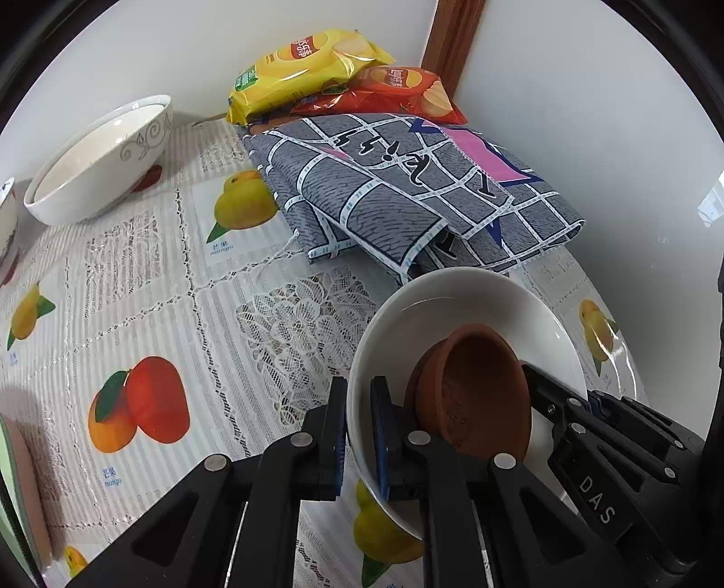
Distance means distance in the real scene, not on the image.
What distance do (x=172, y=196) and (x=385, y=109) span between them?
238mm

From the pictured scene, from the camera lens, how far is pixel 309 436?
0.079 m

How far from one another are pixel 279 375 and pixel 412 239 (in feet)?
0.314

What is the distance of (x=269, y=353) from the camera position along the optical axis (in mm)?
147

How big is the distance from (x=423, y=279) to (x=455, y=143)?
0.194 meters

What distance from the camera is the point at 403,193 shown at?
0.420 ft

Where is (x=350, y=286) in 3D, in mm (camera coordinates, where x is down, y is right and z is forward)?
(-17, -4, 171)

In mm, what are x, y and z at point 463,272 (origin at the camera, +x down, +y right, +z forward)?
(-19, 47, 117)

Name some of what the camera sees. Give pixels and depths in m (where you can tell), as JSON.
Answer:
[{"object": "small brown clay dish", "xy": [475, 394], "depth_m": 0.128}, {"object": "yellow chip bag", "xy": [307, 68]}, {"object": "red chip bag", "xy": [398, 91], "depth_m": 0.235}, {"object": "folded grey checked cloth", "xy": [407, 190]}, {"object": "lace-and-fruit print cover", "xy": [149, 290]}]

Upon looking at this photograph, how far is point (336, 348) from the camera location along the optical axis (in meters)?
0.155

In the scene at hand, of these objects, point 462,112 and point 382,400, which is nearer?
point 382,400

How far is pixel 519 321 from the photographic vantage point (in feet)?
0.422

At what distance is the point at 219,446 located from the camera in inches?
4.71

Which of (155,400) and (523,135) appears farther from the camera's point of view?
(523,135)

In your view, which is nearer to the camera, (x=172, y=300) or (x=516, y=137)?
(x=172, y=300)

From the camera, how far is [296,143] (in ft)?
0.516

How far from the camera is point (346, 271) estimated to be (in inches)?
6.92

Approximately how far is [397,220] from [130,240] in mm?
207
